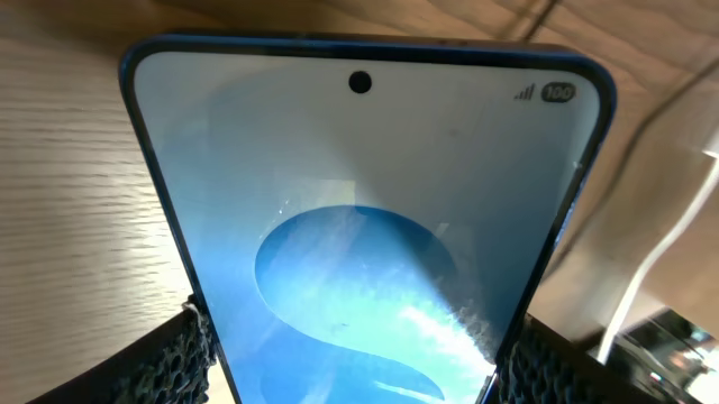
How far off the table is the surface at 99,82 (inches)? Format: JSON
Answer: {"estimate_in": 0.0}
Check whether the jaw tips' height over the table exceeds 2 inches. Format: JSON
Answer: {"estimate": true}
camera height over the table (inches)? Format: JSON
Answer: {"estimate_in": 5.7}
